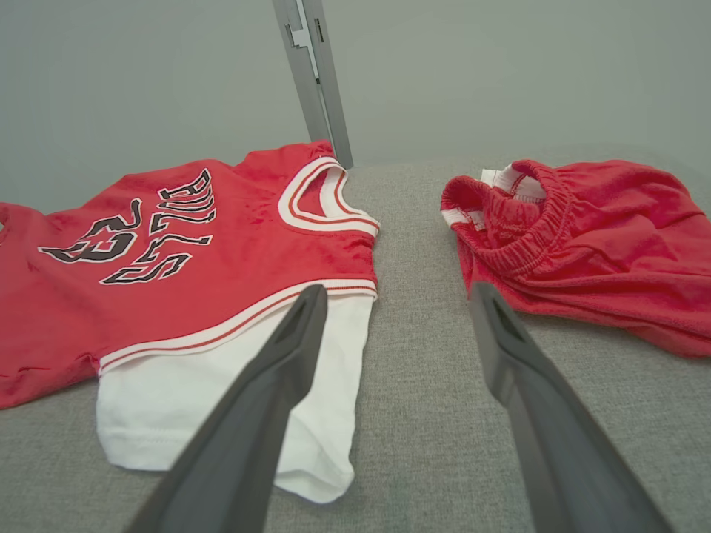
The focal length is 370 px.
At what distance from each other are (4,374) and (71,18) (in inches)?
21.38

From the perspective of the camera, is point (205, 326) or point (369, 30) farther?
point (369, 30)

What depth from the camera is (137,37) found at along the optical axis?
0.53m

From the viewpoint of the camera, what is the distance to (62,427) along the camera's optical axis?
0.19 meters

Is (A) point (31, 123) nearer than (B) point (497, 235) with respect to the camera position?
No

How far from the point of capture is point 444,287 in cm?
22.1

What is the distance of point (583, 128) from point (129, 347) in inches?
27.46

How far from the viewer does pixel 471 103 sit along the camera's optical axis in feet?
1.89

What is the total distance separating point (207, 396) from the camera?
18.5 centimetres

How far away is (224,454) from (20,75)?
2.531 ft

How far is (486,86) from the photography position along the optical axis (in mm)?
557

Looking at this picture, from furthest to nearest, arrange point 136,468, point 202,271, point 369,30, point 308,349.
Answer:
point 369,30 → point 202,271 → point 136,468 → point 308,349

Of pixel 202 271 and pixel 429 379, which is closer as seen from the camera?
pixel 429 379

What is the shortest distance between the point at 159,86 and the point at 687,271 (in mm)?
674

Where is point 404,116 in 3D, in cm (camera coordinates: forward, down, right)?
(59.4, -24.9, 8.3)

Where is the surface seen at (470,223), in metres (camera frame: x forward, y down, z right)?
(0.234, -0.028, 0.076)

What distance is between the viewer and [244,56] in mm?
537

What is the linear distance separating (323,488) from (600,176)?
233 mm

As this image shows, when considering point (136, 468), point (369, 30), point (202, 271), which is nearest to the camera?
point (136, 468)

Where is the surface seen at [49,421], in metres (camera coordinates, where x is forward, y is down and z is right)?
(0.197, 0.081, -0.159)

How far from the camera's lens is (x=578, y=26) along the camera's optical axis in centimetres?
50.0

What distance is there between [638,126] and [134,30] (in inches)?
31.80

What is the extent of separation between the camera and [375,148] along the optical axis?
629mm
